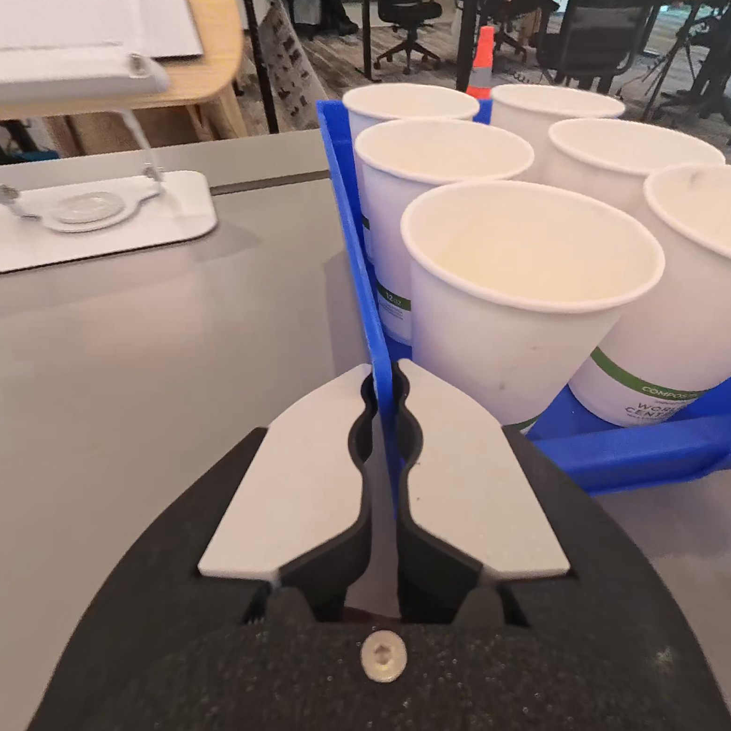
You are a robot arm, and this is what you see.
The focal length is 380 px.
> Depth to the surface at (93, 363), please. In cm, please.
About 27.2 cm
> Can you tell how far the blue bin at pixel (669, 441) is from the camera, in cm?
About 14.1 cm
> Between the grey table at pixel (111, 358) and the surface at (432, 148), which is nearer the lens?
The surface at (432, 148)
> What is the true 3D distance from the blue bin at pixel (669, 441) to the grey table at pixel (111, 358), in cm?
About 32.8 cm
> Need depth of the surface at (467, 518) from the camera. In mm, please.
About 68 mm
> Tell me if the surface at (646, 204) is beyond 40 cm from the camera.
No
